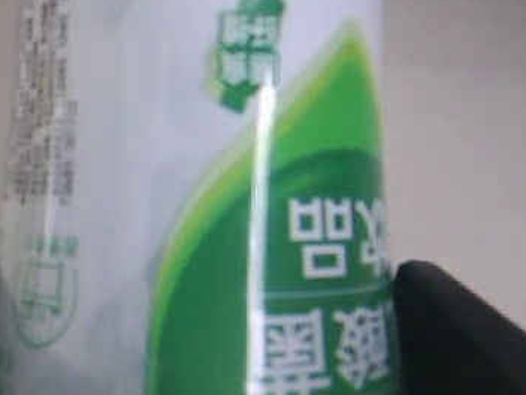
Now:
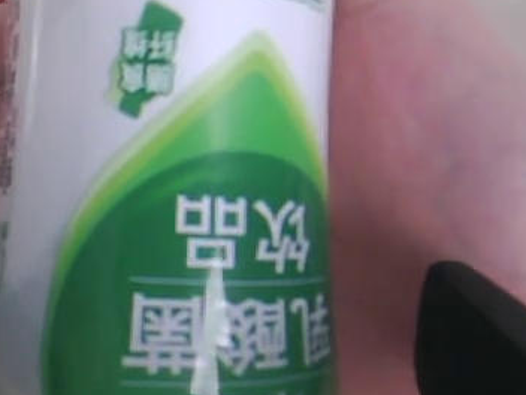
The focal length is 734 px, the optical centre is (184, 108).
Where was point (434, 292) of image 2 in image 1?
on the gripper
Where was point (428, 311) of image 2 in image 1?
on the gripper
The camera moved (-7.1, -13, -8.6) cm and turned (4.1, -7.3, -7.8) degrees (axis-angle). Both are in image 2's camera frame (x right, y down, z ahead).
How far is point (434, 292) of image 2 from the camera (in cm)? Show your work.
In image 1: it moves with the camera, so can't triangulate
Depth by eye ≈ 11.3 cm
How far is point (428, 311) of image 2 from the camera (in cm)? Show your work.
In image 1: it moves with the camera, so can't triangulate
Depth by eye ≈ 11.6 cm
